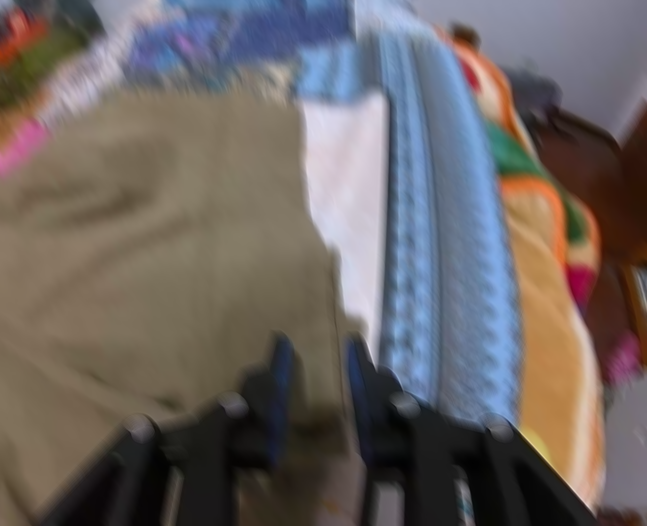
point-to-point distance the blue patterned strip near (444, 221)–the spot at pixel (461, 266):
34mm
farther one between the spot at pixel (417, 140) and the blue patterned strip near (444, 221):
the spot at pixel (417, 140)
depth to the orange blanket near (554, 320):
160mm
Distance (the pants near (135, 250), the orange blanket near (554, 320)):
258mm
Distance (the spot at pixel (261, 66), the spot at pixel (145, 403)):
313mm
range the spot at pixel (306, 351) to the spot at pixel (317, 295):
31mm
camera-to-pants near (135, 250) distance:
142mm
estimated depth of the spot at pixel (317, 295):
157mm
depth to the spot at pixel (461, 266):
179mm
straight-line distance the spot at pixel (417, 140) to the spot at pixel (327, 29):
254mm
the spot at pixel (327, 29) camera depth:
330mm
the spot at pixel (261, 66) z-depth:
271mm
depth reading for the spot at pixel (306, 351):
138mm
